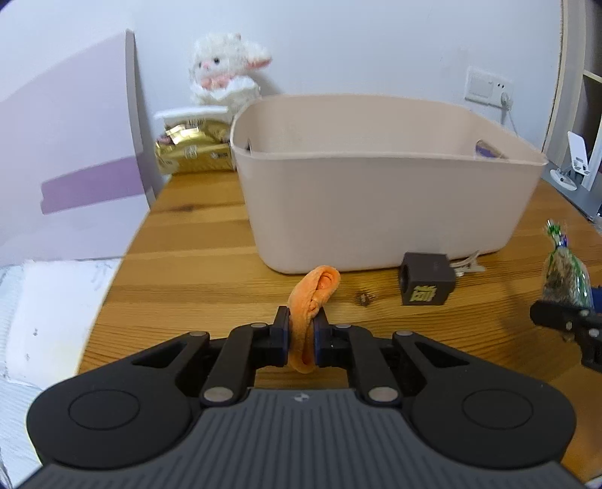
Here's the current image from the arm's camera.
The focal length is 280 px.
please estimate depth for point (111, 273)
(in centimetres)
Approximately 58.1 centimetres.
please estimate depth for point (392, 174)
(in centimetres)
Approximately 16.8 centimetres.
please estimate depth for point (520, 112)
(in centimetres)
Approximately 56.9 centimetres.
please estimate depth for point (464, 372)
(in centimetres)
Approximately 6.2 centimetres.
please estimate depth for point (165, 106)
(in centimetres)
Approximately 52.8 centimetres.
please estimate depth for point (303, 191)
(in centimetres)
Approximately 17.6 centimetres.
